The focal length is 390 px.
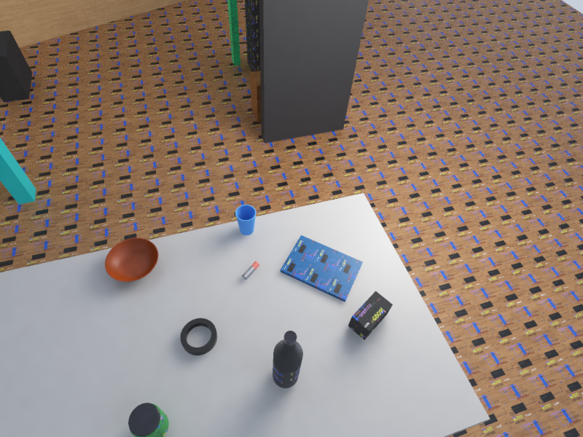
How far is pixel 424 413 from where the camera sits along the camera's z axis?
1104 millimetres

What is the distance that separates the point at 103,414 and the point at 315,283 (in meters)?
0.71

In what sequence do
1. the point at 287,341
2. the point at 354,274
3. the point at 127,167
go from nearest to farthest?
the point at 287,341 → the point at 354,274 → the point at 127,167

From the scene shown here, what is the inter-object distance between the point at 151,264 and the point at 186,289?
15.9cm

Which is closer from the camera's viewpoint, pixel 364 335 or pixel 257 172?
pixel 364 335

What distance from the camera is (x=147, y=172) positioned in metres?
2.62

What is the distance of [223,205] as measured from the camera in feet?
8.13

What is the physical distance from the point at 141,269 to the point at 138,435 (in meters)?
0.54

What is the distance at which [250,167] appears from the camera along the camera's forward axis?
269.1 cm

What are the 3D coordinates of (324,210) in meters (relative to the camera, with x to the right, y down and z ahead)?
(0.129, -0.033, 1.532)

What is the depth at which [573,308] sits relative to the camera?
215.8 centimetres

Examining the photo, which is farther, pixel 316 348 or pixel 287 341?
pixel 316 348

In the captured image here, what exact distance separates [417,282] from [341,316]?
1.09 metres

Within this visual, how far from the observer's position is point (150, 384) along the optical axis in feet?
3.65

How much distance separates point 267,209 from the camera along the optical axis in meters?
2.47

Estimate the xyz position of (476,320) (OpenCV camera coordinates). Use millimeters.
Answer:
(982, 540, 2088)

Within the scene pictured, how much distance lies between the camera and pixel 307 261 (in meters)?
1.37

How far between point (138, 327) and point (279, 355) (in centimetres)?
50.3

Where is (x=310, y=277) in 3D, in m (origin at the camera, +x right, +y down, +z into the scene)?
(0.063, 0.201, 1.332)

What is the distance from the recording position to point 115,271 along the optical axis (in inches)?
51.43

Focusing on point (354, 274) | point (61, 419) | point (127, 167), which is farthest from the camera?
point (127, 167)

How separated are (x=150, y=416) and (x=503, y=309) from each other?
6.240 ft

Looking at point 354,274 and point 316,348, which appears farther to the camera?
point 354,274
